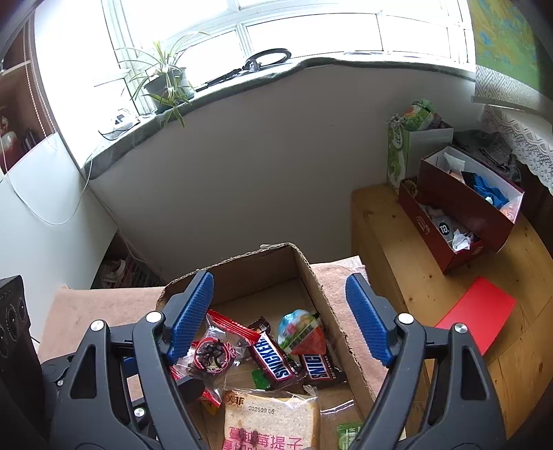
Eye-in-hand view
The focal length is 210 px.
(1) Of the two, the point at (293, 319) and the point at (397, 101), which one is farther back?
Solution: point at (397, 101)
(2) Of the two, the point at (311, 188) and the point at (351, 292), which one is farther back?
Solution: point at (311, 188)
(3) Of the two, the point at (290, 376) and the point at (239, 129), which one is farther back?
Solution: point at (239, 129)
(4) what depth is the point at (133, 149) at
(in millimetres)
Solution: 542
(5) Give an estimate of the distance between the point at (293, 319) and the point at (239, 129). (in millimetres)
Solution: 526
